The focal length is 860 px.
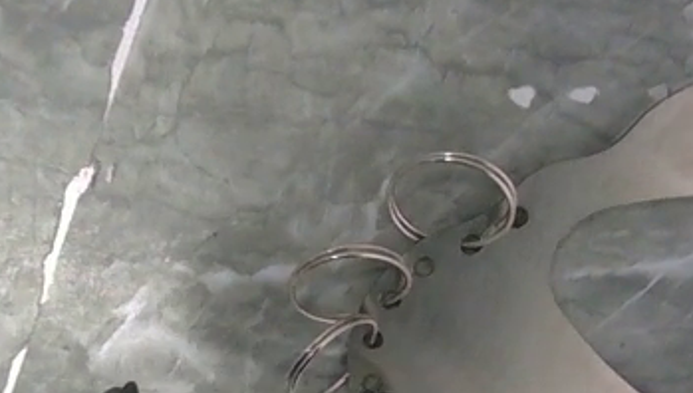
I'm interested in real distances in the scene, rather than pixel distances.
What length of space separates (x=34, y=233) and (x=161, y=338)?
0.032 meters

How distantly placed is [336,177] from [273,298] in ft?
0.089

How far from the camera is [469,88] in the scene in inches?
6.28

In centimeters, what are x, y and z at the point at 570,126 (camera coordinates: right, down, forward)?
(4.0, -1.2, 16.2)

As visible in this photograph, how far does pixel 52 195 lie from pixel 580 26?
0.331 feet

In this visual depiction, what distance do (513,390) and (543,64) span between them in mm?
64

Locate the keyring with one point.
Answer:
[408,227]

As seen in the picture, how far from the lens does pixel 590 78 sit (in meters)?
0.160

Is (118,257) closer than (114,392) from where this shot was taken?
No

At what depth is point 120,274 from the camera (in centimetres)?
16.6

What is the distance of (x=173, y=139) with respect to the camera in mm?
160

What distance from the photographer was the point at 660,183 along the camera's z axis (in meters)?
0.165

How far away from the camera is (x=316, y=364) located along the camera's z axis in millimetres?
172

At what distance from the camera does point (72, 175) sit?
16.1 centimetres

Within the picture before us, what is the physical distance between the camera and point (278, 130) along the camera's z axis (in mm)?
160

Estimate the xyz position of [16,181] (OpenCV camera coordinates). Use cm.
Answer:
(-6.3, -0.3, 16.1)

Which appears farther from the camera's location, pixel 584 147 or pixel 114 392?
pixel 584 147
